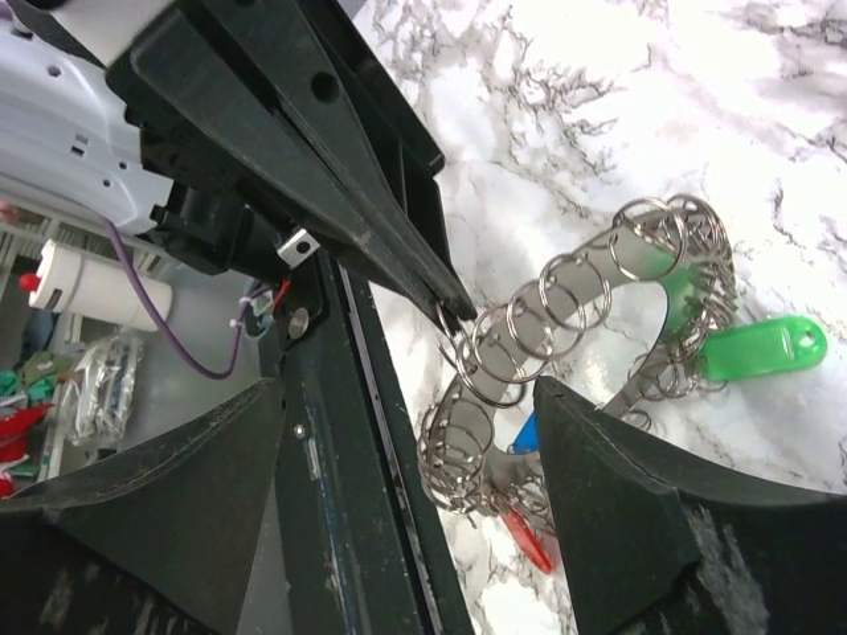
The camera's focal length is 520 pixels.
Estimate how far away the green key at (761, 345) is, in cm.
21.0
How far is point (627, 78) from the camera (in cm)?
31.0
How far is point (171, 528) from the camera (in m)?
0.084
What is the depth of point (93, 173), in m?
0.377
